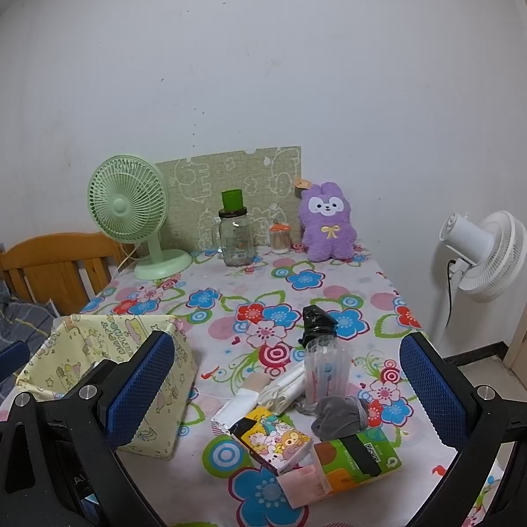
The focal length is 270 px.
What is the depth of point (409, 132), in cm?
69.4
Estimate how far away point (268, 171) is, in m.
0.739
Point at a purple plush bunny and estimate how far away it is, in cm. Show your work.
Position in the image: (324, 210)
Opposite edges: (303, 226), (349, 219)
Size in pixels = √((349 - 303)² + (226 - 219)²) = 47 px
True size ≈ 11.9 cm
Distance from the camera = focal length · true size / size in pixels = 270 · 11.9 / 47 = 68.4 cm
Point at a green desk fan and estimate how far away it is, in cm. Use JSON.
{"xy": [129, 200], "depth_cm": 52.4}
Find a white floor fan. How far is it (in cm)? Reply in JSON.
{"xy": [490, 250], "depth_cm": 61.3}
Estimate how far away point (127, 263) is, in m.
0.782
